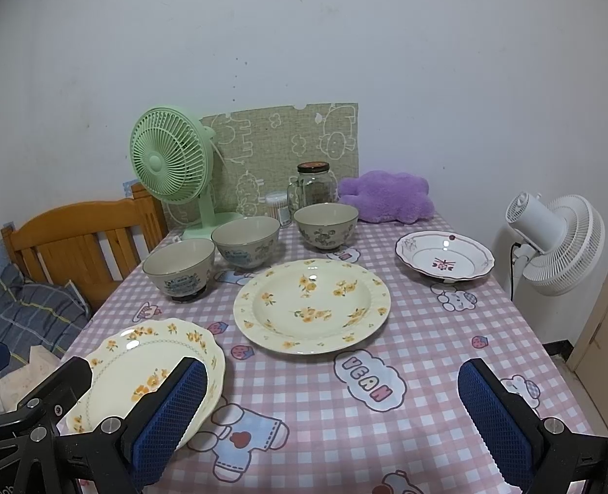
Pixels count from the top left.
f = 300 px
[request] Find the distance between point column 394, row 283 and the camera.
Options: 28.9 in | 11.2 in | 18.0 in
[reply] 18.0 in
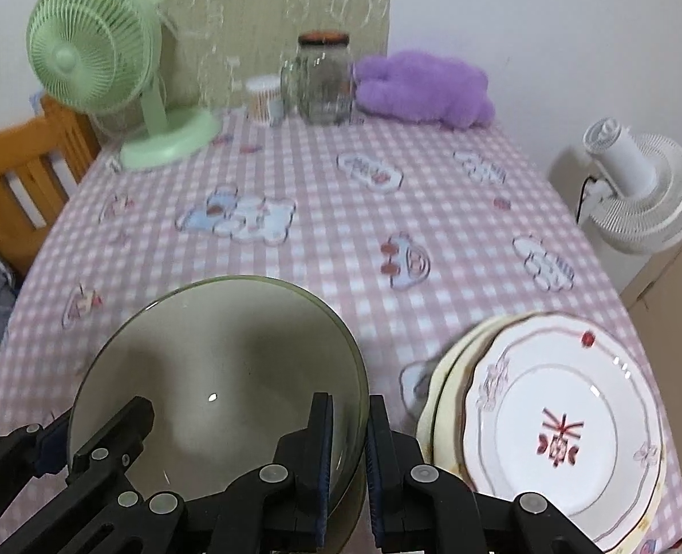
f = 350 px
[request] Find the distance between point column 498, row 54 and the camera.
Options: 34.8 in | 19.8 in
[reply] 19.8 in
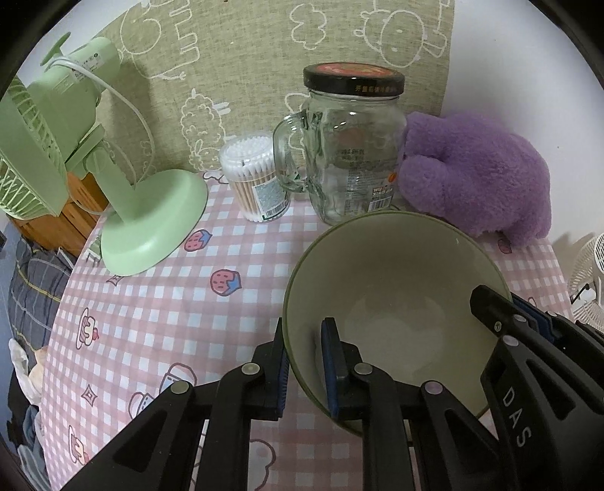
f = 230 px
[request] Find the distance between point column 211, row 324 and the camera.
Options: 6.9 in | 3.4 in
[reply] 6.9 in
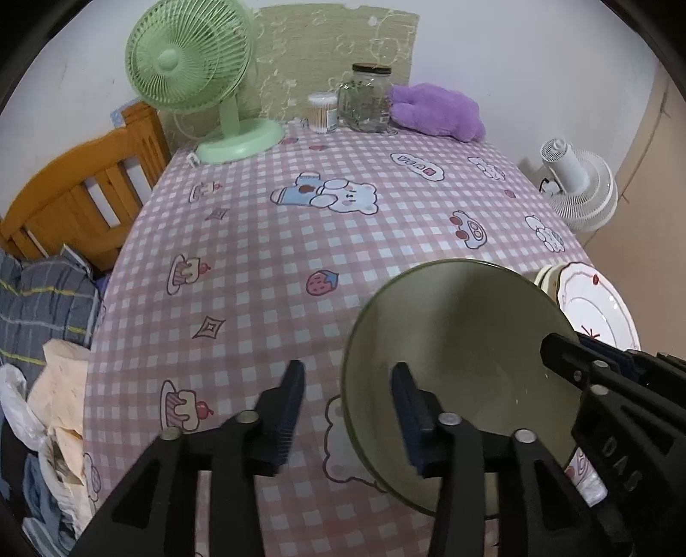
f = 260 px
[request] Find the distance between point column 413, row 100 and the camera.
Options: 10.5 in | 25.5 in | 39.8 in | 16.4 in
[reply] 16.4 in
